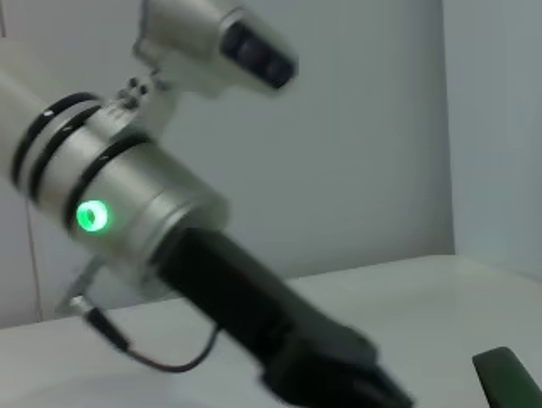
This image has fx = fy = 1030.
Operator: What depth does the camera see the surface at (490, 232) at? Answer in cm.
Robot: 84.0 cm.
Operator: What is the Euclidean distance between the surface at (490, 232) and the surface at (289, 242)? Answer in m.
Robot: 0.167 m.
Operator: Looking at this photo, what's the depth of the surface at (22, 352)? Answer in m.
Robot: 0.702 m.
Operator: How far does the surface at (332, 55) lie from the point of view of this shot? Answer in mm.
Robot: 843 mm.
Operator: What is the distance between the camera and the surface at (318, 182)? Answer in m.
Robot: 0.867 m.
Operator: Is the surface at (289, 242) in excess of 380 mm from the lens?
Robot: Yes.
